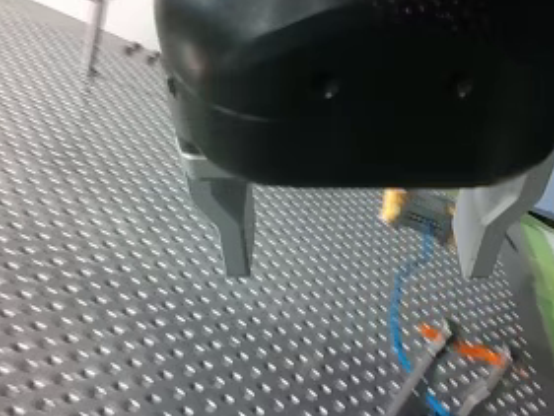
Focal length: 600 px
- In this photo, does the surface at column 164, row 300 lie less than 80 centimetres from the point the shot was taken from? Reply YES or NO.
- YES
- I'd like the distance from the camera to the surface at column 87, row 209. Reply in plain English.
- About 48.5 centimetres from the camera.
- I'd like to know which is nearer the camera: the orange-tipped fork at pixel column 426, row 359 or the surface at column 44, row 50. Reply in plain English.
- The orange-tipped fork at pixel column 426, row 359 is closer.
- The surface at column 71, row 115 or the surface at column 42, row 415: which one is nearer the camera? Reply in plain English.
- Closer: the surface at column 42, row 415
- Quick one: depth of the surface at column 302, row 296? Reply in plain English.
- Maybe 48.4 centimetres.
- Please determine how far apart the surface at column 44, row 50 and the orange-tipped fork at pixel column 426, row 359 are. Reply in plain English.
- roughly 64.5 centimetres
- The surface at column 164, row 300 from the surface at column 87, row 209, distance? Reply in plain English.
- Just about 11.4 centimetres.
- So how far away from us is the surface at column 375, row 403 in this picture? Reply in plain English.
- I'd say 40.6 centimetres.
